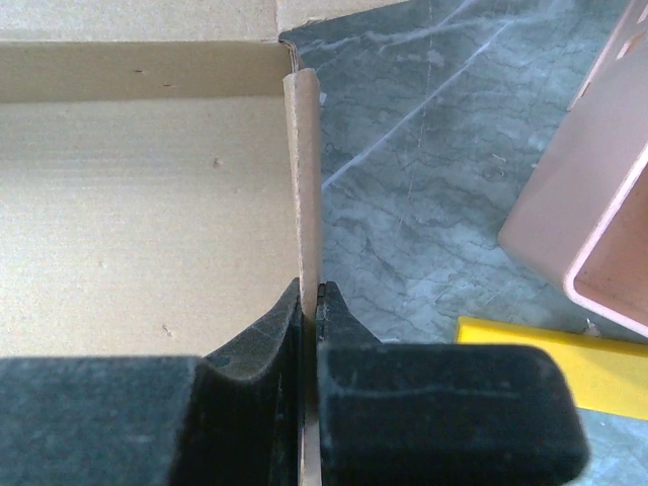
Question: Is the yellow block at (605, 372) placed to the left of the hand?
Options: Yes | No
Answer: No

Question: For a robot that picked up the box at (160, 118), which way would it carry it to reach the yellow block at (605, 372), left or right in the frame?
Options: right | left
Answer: right

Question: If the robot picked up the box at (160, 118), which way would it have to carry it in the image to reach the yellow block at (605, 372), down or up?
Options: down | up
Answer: down

